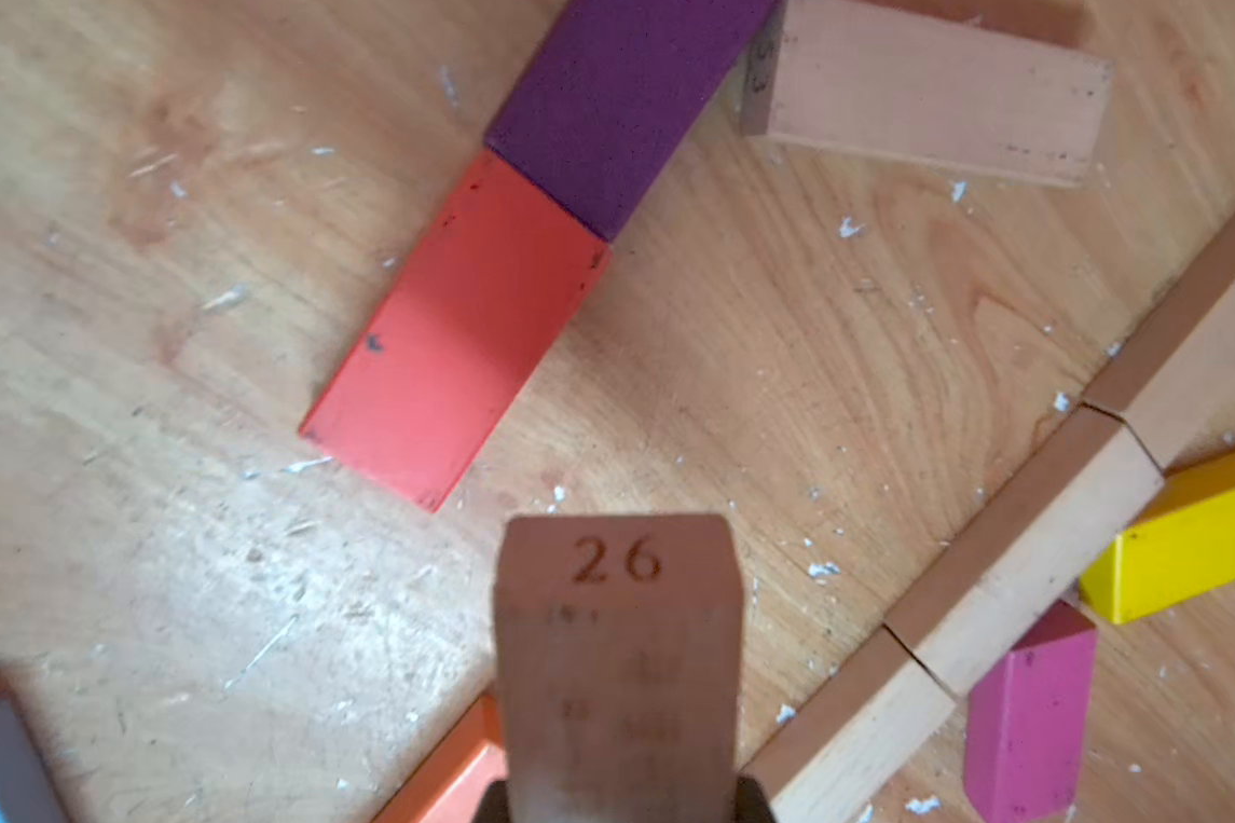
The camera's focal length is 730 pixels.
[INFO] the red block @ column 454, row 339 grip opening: 29 mm
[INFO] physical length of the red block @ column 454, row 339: 60 mm
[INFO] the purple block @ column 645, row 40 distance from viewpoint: 128 mm
